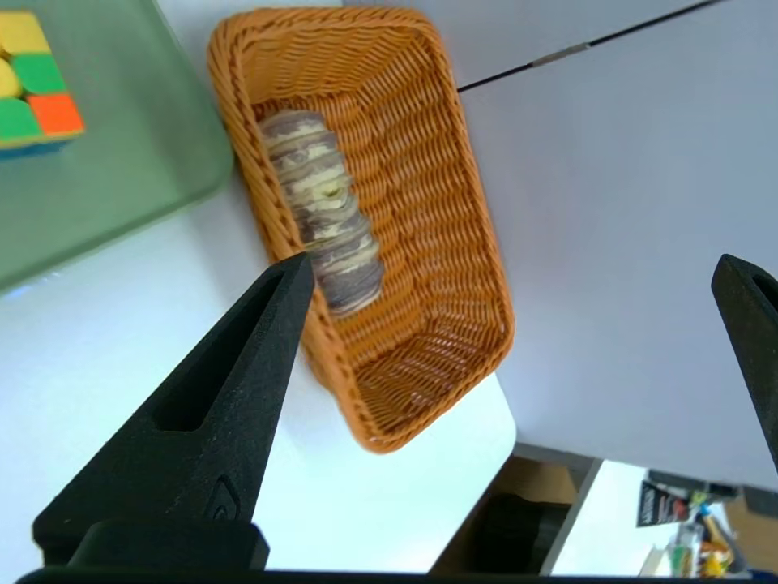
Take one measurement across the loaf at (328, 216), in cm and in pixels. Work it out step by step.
Real span ~ 15.0 cm
Opposite edges: (287, 110), (364, 307)
Span in the image = sqrt((364 - 287)**2 + (307 - 110)**2) = 212 px
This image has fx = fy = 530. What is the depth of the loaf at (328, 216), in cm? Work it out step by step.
Depth = focal length * real span / span in the image = 530 * 15.0 / 212 = 37.5 cm
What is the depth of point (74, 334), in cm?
30.1
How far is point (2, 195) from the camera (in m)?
0.277
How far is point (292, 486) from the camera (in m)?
0.405
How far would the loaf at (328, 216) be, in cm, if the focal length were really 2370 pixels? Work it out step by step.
Depth = focal length * real span / span in the image = 2370 * 15.0 / 212 = 167.7 cm
